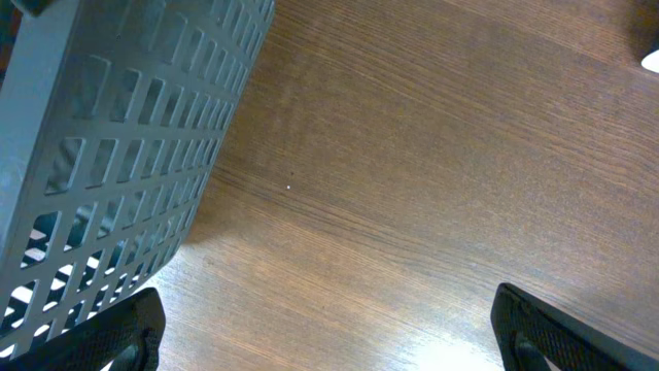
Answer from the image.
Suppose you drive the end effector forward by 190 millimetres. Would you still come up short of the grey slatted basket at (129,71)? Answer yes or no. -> No.
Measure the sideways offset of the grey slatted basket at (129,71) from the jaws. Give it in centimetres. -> 9.4 centimetres left.
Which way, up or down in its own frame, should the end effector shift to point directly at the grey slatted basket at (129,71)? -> Up.
